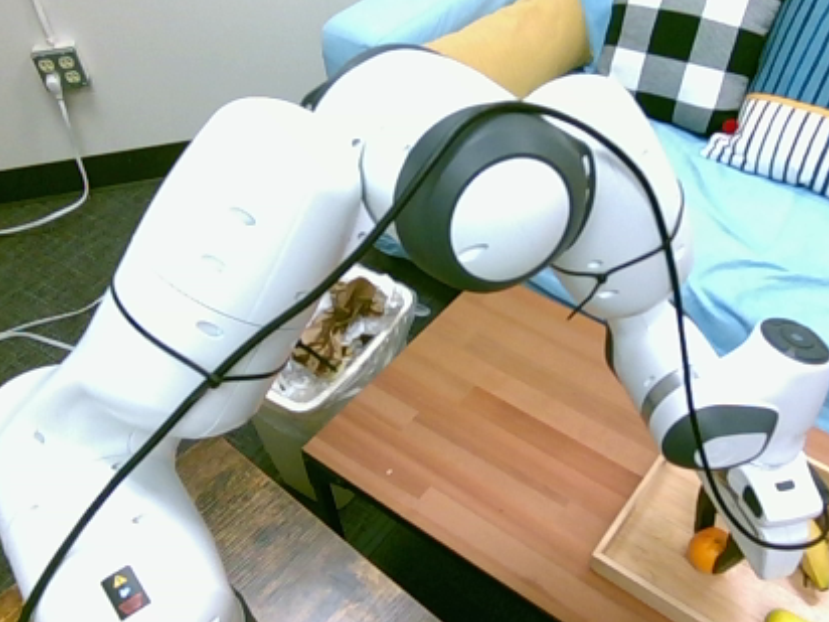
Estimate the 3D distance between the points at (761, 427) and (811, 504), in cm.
13.1
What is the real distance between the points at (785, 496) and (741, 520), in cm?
8.9
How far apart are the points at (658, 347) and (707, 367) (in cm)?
5.1
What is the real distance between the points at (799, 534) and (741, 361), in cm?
20.4
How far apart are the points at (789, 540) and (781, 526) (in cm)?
1.8
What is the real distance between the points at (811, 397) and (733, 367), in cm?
8.0
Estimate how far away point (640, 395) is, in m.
0.794
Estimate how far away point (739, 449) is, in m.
0.744
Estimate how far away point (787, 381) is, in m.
0.740
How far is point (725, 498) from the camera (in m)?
0.910
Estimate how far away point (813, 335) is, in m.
0.765
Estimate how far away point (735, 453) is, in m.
0.747
